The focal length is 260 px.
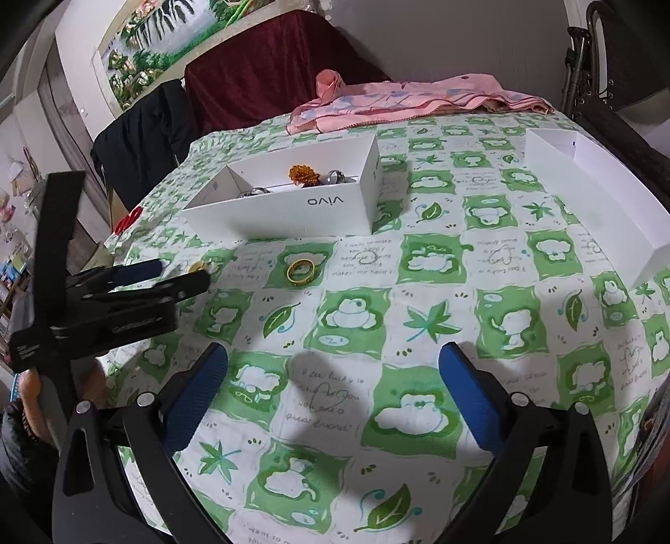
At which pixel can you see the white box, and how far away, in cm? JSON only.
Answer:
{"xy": [293, 205], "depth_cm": 18.7}

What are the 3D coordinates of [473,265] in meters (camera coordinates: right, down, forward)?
(0.089, -0.006, 0.146)

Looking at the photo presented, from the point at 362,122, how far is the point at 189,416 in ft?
1.374

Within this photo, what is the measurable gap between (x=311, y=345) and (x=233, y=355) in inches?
2.09

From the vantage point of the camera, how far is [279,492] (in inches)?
3.50

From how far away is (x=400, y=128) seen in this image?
32.5 cm

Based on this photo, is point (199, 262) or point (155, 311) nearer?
point (155, 311)

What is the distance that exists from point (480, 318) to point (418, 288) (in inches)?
1.63

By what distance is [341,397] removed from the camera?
0.118 m

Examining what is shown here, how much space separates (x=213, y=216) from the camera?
0.718 ft

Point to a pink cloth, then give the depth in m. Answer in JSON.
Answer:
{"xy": [410, 102], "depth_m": 0.360}

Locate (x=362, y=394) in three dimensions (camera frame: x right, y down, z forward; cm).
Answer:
(1.5, 5.9, 11.6)

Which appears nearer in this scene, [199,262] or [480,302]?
[480,302]

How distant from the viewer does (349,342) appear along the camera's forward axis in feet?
0.451

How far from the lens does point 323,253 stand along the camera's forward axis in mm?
191

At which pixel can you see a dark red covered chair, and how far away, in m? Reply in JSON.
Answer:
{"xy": [272, 62], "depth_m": 0.463}

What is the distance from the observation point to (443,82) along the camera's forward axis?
0.523 meters

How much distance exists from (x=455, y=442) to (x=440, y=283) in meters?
0.092

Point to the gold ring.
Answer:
(300,270)

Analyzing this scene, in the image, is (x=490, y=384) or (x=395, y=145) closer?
(x=490, y=384)

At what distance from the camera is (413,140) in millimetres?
287
